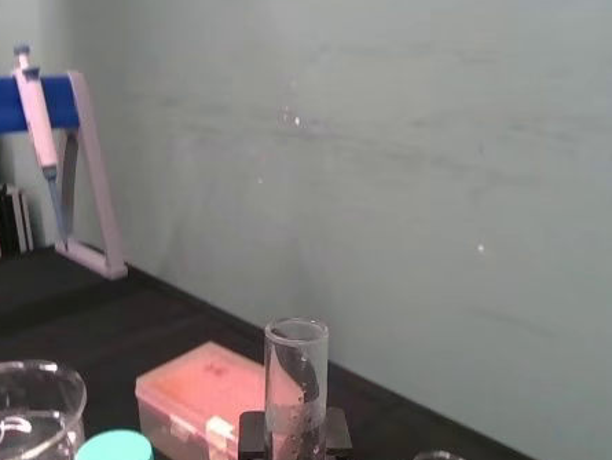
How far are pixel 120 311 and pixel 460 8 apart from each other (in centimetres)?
55.1

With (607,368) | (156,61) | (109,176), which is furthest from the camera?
(109,176)

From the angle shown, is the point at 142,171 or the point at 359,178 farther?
the point at 142,171

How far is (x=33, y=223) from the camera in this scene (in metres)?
1.72

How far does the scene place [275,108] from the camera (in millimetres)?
906

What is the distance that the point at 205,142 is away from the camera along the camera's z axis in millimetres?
1043

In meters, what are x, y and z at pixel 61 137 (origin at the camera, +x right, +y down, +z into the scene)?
(-0.352, -0.134, 0.751)

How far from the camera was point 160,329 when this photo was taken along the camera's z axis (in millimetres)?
599

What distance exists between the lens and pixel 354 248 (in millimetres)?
864

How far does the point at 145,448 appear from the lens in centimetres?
24.2

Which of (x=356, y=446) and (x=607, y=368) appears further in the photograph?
(x=607, y=368)

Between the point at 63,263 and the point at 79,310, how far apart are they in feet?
0.57

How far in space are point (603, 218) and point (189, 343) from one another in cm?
47.5

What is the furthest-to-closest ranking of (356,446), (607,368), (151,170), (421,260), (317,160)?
(151,170) > (317,160) > (421,260) > (607,368) > (356,446)

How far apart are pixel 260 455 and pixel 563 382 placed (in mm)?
645

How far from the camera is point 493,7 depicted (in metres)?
0.65

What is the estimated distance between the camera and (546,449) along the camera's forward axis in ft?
2.39

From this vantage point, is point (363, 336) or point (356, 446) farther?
point (363, 336)

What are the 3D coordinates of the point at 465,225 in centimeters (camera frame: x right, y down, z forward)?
(20.8, -0.6, 73.2)

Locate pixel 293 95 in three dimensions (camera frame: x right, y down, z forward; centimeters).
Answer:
(-2.1, -21.5, 87.3)

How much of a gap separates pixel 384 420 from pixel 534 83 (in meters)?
0.42

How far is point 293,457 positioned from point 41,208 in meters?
1.71

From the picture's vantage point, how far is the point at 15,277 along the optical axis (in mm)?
727
